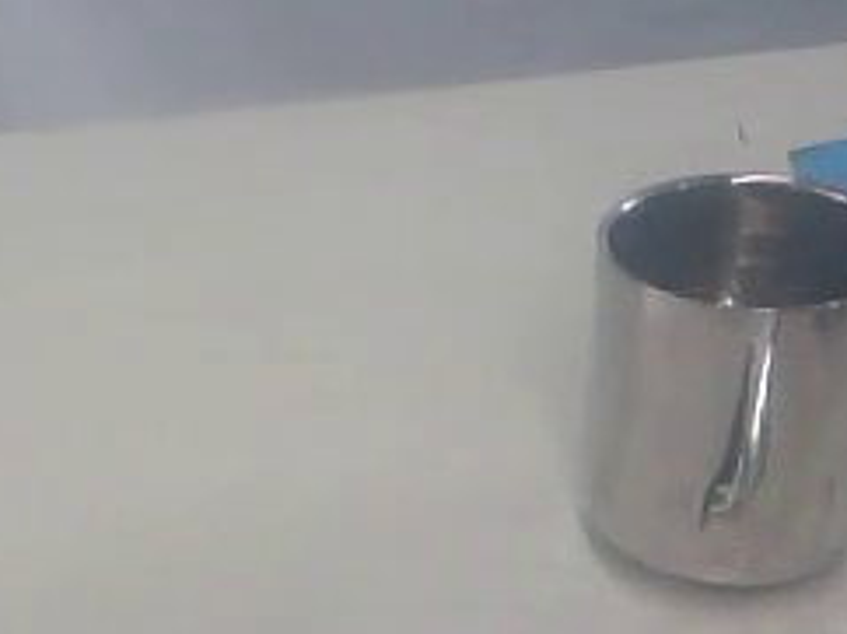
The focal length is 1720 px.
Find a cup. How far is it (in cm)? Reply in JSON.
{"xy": [747, 436], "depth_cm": 39.0}
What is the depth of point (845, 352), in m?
0.378
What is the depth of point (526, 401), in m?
0.498
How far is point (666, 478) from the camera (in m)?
0.406
